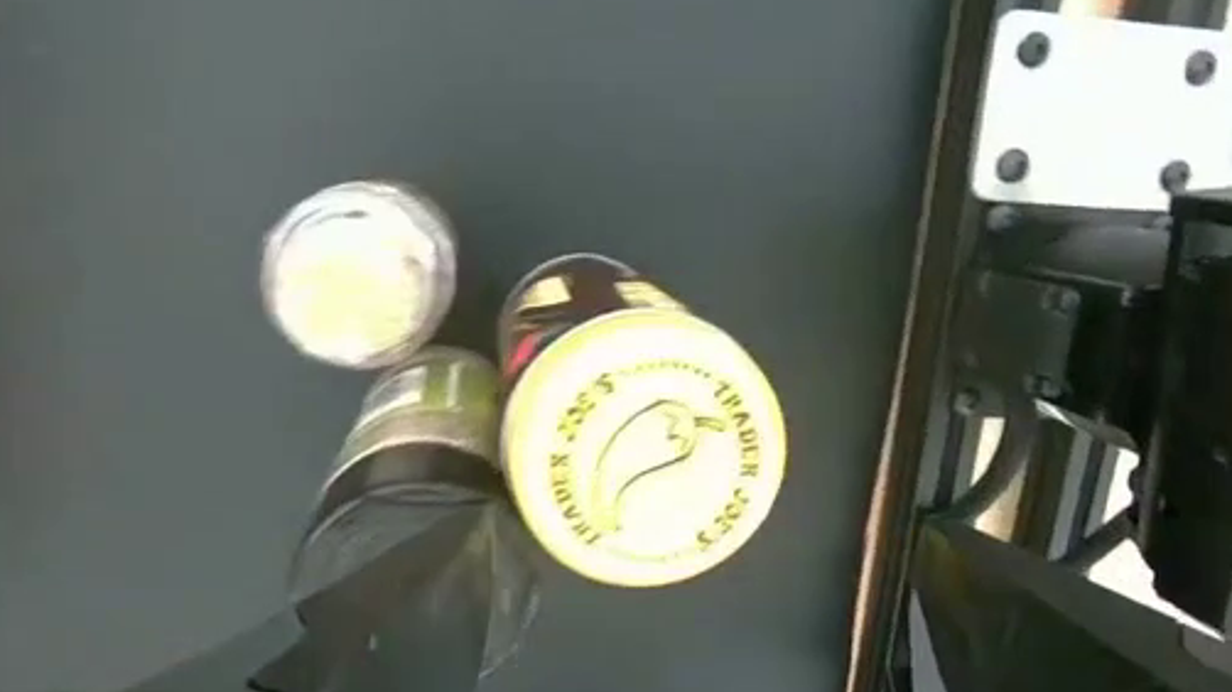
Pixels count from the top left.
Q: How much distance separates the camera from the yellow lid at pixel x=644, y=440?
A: Approx. 135mm.
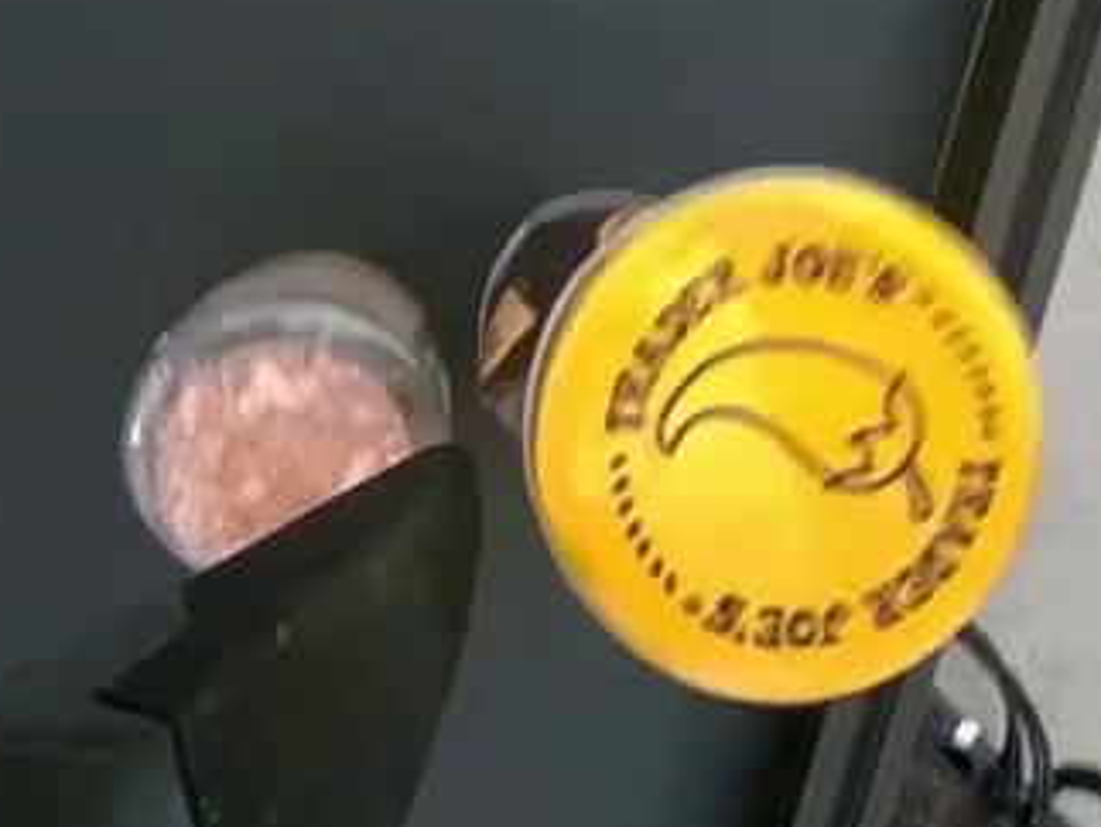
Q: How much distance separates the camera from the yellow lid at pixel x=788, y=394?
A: Approx. 102mm.
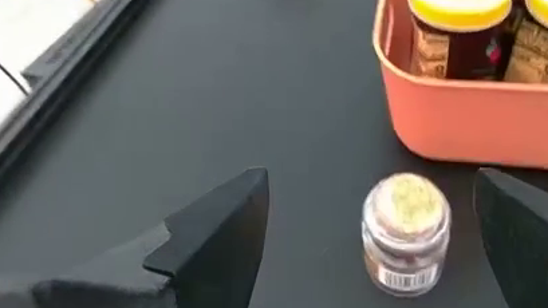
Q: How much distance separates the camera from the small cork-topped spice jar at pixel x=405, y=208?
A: Approx. 191mm.
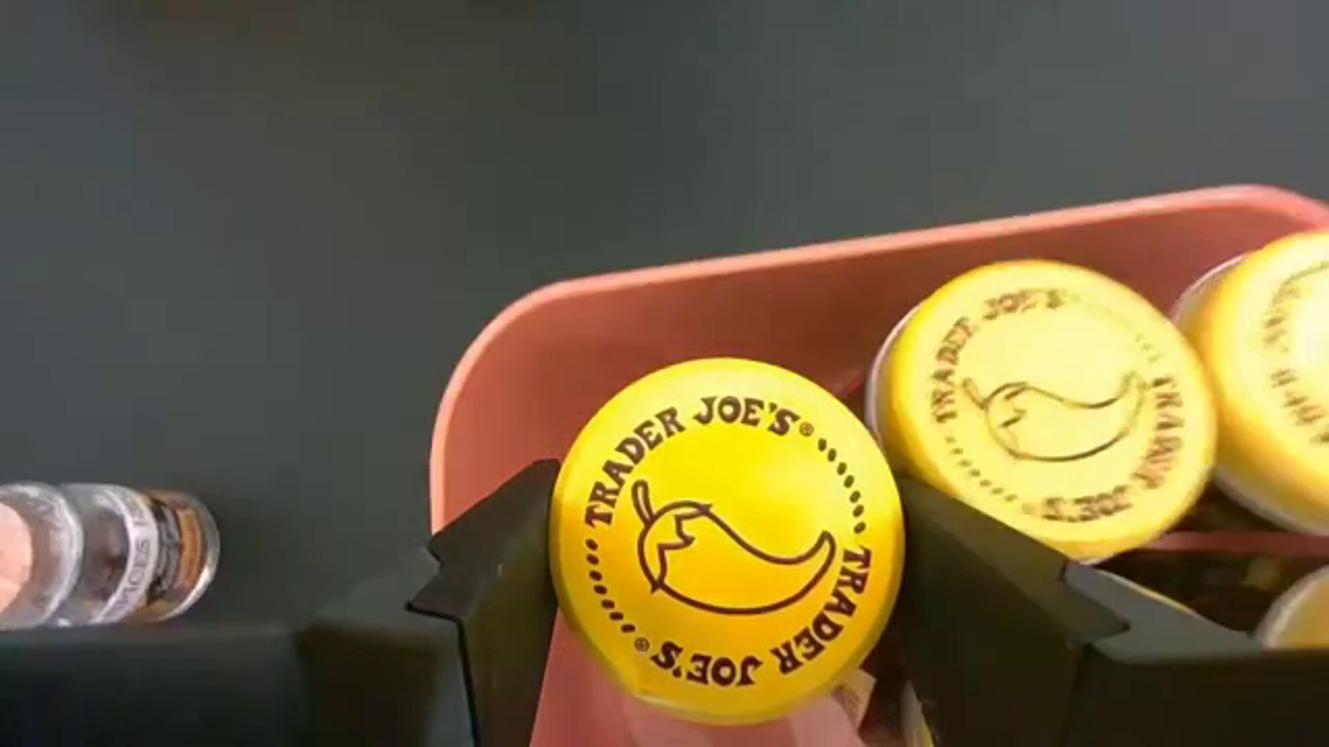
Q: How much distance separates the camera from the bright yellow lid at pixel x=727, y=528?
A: Approx. 86mm.
